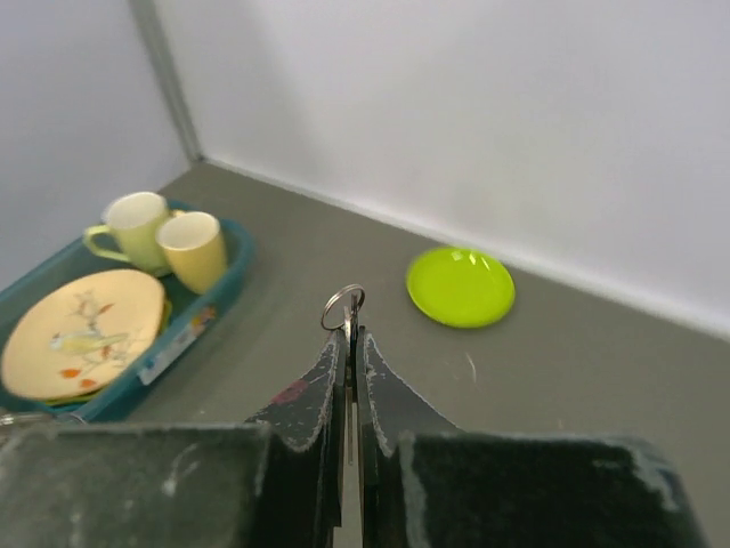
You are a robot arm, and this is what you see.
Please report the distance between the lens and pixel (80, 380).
52.8 centimetres
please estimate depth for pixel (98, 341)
56.9 centimetres
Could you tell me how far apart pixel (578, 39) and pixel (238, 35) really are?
51.3 centimetres
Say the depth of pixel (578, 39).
49.1 centimetres
